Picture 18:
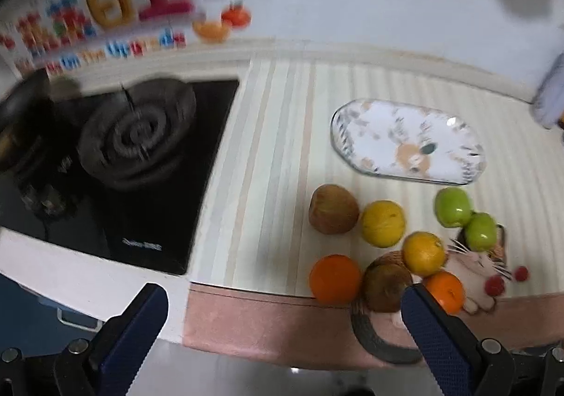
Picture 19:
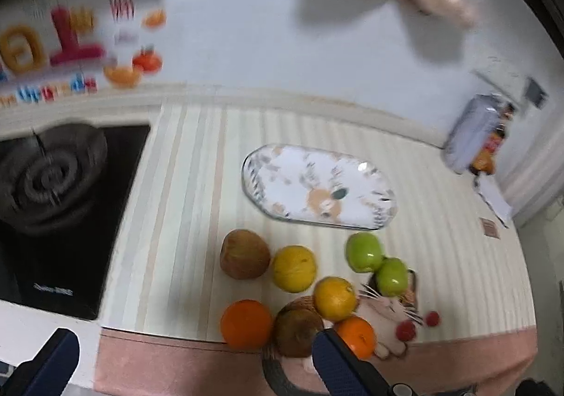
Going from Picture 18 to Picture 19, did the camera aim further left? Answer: no
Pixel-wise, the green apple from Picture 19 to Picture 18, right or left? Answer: right
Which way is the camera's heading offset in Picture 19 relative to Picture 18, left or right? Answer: right
